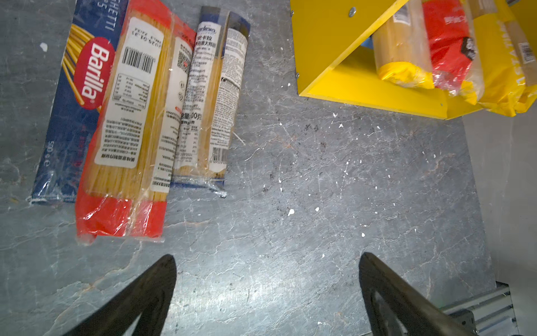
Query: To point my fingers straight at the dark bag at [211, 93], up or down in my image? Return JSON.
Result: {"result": "up"}
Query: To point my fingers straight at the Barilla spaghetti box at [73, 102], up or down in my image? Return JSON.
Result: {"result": "up"}
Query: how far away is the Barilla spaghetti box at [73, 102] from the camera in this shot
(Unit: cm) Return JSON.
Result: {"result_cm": 19.6}
